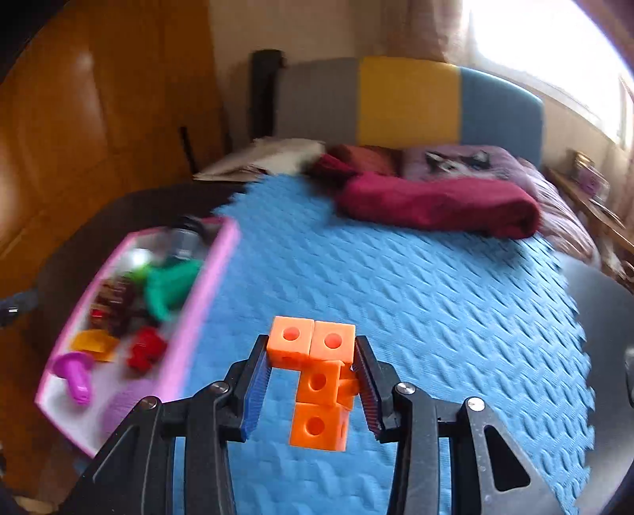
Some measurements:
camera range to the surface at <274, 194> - 16 in
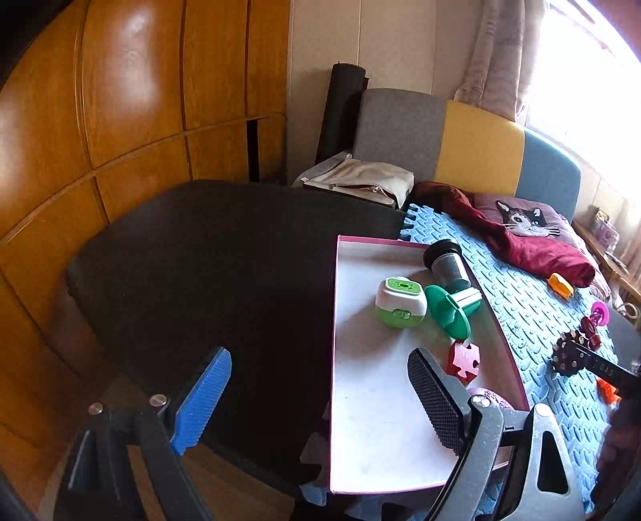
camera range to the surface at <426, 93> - 30 in
